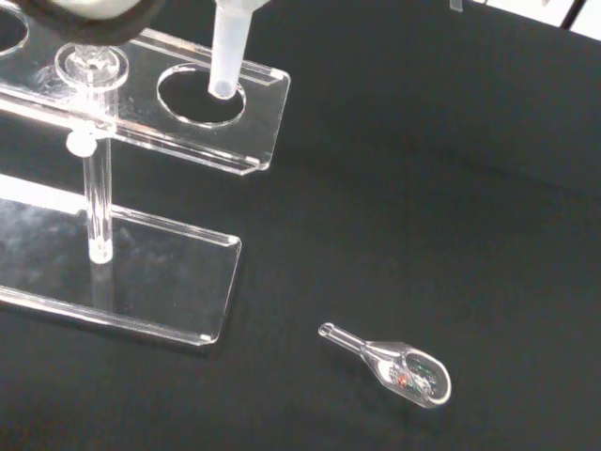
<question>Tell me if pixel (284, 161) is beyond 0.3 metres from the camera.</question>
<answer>Yes</answer>
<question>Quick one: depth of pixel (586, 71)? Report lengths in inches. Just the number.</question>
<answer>31.3</answer>
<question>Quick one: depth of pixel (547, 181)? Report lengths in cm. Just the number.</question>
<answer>63.2</answer>
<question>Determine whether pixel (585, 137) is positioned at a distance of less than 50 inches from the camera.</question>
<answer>Yes</answer>
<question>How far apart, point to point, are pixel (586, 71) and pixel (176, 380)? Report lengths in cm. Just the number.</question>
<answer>69.6</answer>
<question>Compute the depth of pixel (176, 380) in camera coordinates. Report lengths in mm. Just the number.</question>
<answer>400</answer>
